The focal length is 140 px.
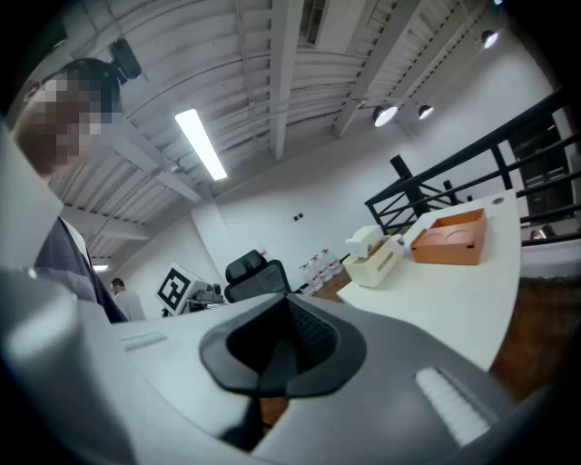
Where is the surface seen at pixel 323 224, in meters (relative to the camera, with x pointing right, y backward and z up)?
(0.702, -2.693, 0.069)

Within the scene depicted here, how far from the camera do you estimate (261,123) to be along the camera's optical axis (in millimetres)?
1945

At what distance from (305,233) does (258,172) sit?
159.3 cm

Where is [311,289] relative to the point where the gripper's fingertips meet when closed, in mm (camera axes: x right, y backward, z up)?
(436, -2287, -1087)

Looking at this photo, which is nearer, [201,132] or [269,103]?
[201,132]

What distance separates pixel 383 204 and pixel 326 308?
342.5 cm

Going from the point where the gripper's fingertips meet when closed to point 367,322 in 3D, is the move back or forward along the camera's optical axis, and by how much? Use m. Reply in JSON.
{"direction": "back", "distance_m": 0.050}

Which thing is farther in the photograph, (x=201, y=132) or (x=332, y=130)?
(x=332, y=130)

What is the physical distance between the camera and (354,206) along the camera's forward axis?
109.52 inches

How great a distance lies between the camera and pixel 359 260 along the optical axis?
1.621 ft

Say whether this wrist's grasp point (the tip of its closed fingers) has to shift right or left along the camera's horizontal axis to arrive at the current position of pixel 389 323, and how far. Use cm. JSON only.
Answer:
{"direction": "right", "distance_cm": 5.9}

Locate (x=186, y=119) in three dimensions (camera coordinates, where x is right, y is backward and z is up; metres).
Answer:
(-0.889, -0.823, 0.946)

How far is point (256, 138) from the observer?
7.187 ft

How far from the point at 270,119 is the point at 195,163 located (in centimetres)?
143.5

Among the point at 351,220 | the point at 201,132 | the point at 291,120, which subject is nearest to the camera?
the point at 201,132

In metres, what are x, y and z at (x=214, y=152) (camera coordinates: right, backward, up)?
(-0.871, -1.365, 0.895)

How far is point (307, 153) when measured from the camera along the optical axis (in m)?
2.85

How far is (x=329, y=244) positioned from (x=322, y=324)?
2736 mm

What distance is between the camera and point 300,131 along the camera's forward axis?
8.454ft

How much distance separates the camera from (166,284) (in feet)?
0.52

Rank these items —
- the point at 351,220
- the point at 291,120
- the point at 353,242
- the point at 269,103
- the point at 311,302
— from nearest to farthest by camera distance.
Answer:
the point at 311,302, the point at 353,242, the point at 269,103, the point at 291,120, the point at 351,220

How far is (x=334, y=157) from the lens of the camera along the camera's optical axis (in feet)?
9.46

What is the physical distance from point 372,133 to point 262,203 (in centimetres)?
365.9

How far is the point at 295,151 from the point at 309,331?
3.28 m

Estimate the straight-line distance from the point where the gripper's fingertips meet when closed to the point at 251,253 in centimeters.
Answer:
100.2

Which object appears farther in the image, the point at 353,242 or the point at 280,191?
the point at 280,191

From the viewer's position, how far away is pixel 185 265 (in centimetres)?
222.8
